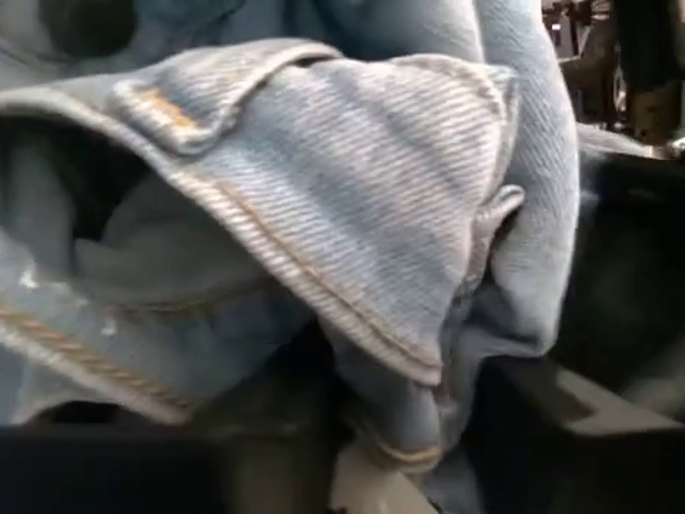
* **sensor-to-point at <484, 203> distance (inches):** 3.1
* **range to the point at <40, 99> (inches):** 3.0
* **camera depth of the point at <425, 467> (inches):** 3.4
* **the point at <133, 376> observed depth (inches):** 3.4
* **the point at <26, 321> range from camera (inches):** 3.2
